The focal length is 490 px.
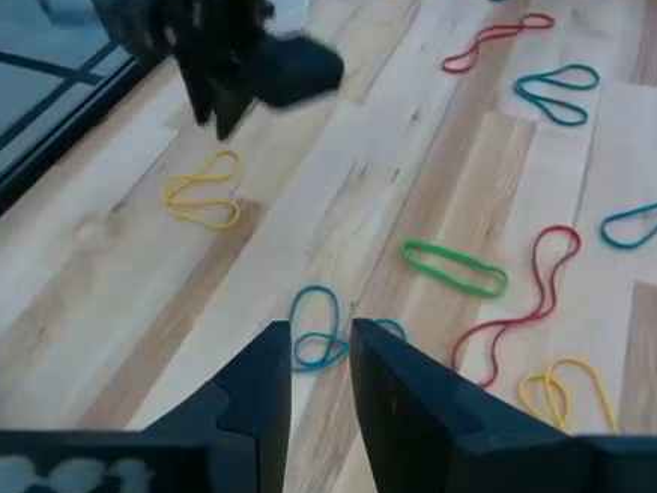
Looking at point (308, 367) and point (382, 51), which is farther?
point (382, 51)

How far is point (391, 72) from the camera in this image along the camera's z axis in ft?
1.660

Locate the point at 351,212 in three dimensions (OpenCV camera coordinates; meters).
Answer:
(0.017, -0.027, 0.394)

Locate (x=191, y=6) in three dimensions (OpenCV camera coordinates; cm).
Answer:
(-8.0, -14.0, 27.9)

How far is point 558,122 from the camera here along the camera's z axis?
0.447 m

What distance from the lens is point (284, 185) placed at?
1.361ft

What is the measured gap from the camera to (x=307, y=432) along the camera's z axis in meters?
0.288

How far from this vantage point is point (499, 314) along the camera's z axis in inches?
13.11

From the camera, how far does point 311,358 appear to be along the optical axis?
31.8cm

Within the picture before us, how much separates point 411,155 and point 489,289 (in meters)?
0.143

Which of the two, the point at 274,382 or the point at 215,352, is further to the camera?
the point at 215,352

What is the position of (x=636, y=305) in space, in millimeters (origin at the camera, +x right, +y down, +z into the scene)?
(199, 39, 334)

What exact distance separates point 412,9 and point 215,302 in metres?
0.432

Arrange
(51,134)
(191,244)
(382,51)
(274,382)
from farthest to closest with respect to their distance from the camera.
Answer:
(382,51)
(51,134)
(191,244)
(274,382)

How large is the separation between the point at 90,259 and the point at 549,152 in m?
0.387

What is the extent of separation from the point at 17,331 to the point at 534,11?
602 millimetres

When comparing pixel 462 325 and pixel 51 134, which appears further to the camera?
pixel 51 134

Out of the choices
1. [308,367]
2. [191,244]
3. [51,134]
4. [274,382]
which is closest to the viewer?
[274,382]

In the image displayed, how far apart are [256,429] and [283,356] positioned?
2.6cm

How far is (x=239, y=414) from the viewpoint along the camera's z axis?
0.063 metres

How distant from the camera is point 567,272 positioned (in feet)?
1.155

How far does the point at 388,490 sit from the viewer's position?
0.269ft

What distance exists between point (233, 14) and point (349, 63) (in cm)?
23.9
